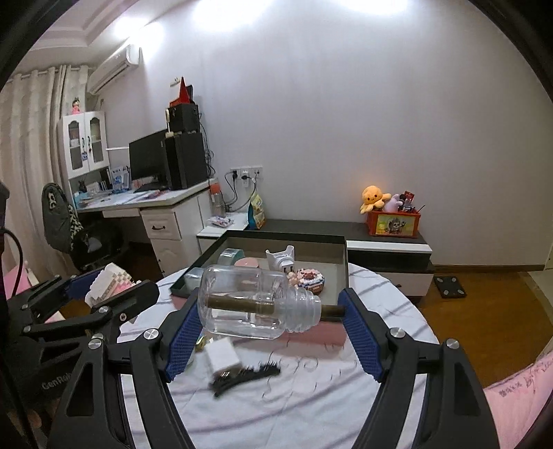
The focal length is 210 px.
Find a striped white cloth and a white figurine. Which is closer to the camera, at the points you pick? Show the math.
Striped white cloth: pixel (317, 404), depth ≈ 17.8 cm
White figurine: pixel (281, 261), depth ≈ 37.1 cm
Compare the depths: 17.8 < 37.1
Closer: striped white cloth
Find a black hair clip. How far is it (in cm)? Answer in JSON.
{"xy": [227, 379], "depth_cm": 21.0}
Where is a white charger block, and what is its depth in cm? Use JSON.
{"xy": [223, 359], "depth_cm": 22.9}
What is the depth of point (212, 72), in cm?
116.1
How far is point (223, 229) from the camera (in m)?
1.328
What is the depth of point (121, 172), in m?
1.713
